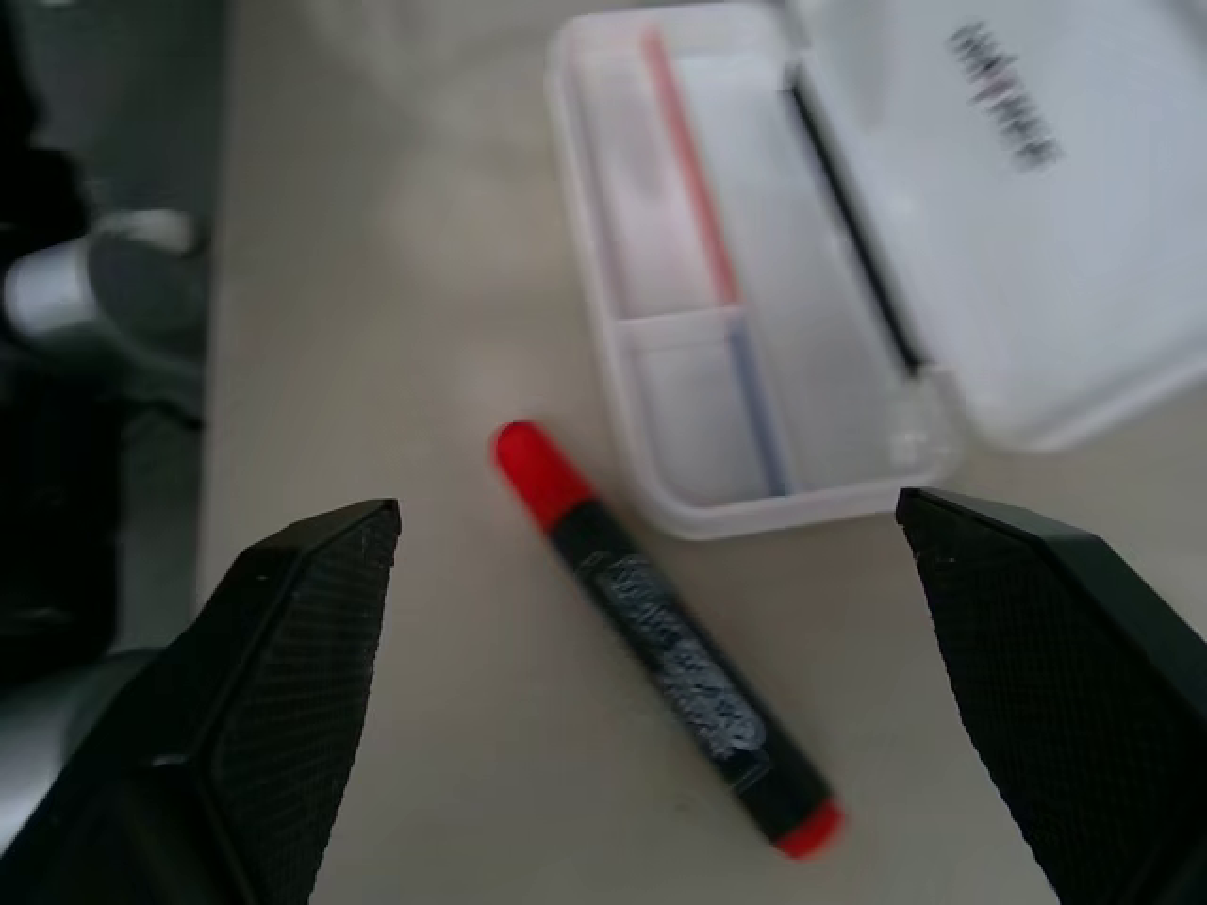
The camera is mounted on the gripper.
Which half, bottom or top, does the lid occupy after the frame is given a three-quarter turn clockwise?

Top

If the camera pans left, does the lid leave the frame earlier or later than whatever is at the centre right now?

Earlier

